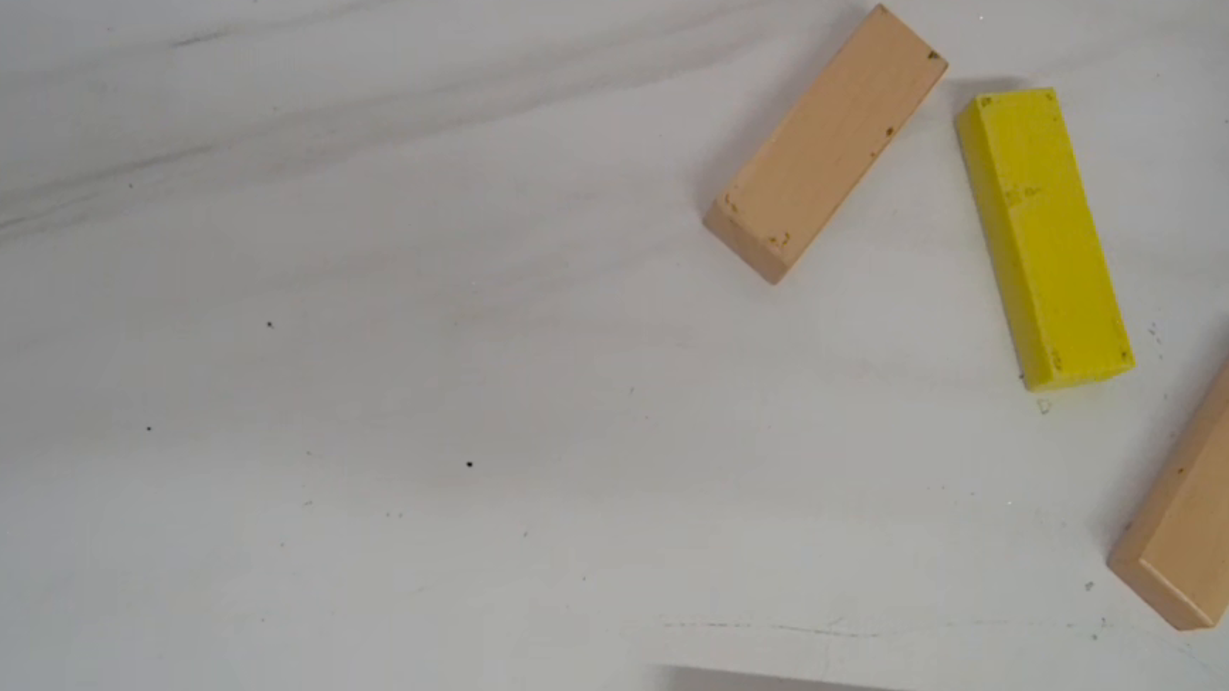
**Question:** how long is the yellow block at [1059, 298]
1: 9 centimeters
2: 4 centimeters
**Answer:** 1: 9 centimeters

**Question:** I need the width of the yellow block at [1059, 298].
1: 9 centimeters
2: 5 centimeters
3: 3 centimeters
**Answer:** 3: 3 centimeters

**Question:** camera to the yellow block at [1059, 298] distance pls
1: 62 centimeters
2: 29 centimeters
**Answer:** 2: 29 centimeters

